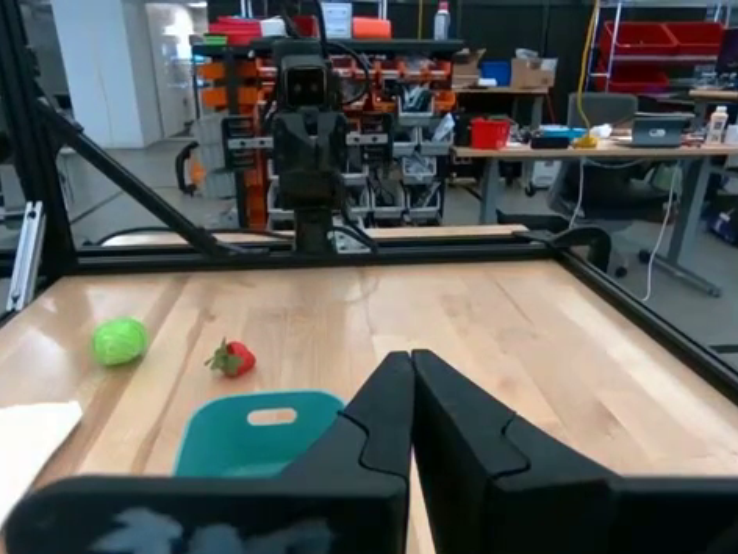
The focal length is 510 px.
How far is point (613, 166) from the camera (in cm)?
274.9
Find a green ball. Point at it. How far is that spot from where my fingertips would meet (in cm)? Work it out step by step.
Where the fingertips would meet: pixel (407, 370), depth ≈ 10.9 cm
Green ball: pixel (119, 340), depth ≈ 48.9 cm
Forward = object depth − fingertip depth = 48.9 − 10.9 = 38.0 cm
Right of the fingertips ≈ -24.1 cm
Down from the fingertips ≈ 3.6 cm
Total distance = √(forward² + right² + down²) = √(38.0² + (-24.1)² + 3.6²) = 45.1 cm
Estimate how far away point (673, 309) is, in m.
2.646
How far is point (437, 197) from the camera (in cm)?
239.0
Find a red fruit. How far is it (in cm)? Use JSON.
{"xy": [229, 359], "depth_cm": 47.5}
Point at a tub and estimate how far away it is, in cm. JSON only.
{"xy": [263, 431], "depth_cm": 36.4}
